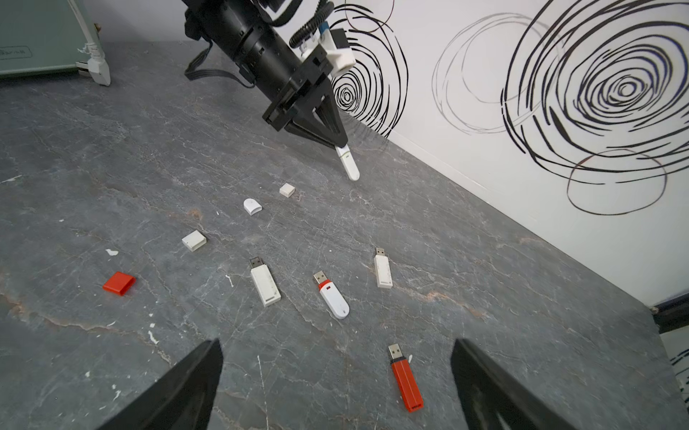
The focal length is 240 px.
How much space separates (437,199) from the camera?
0.463m

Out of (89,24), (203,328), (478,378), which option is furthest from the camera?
(89,24)

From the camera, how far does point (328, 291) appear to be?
27.1 centimetres

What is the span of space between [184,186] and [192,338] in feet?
0.611

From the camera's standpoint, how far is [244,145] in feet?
1.338

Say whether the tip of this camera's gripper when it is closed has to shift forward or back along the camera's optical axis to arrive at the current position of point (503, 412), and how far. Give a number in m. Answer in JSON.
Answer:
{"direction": "back", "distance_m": 0.027}

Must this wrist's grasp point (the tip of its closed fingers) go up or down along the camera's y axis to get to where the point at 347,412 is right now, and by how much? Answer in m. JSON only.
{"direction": "down", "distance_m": 0.112}

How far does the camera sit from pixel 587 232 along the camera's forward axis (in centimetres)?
47.3

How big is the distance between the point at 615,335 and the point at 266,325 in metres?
0.510

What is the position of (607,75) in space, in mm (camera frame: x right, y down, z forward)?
(430, -206, 383)

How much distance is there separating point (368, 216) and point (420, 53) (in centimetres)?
36.7

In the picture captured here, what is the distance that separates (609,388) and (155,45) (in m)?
0.971

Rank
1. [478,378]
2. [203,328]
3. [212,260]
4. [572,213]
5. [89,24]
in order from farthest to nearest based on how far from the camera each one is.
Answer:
1. [572,213]
2. [89,24]
3. [212,260]
4. [203,328]
5. [478,378]

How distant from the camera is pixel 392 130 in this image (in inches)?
23.77

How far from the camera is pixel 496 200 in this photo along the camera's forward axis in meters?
0.537

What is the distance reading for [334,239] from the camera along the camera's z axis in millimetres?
331

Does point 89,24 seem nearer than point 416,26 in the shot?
Yes

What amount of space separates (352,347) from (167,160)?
0.336m

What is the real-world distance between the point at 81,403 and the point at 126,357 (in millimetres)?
32

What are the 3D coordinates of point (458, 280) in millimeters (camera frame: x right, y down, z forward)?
(175, 89, 347)

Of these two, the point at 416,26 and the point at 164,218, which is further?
the point at 416,26

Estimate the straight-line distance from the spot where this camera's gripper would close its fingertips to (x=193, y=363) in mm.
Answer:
50

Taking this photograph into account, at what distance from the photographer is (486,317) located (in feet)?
1.042

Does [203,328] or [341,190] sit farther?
[341,190]

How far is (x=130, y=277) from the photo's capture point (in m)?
0.225

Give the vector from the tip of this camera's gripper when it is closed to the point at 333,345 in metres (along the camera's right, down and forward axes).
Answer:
(-0.004, 0.073, 0.148)

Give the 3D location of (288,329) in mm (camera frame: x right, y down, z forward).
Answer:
(-49, 108, 241)
